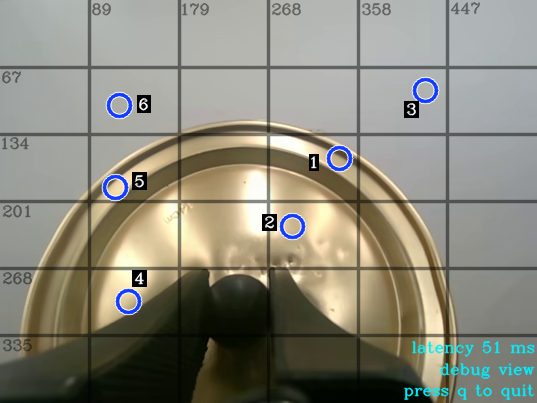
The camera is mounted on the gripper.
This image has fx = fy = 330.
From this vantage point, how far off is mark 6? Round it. Approximately 0.38 m.
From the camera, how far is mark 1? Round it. Approximately 0.15 m.
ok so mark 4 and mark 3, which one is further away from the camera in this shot Mark 3.
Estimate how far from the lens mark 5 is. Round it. Approximately 0.15 m.
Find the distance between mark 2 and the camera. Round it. Approximately 0.15 m.
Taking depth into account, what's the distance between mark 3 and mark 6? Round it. Approximately 0.38 m.
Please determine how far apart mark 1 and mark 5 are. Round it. Approximately 0.10 m.
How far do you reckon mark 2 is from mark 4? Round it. Approximately 0.08 m.
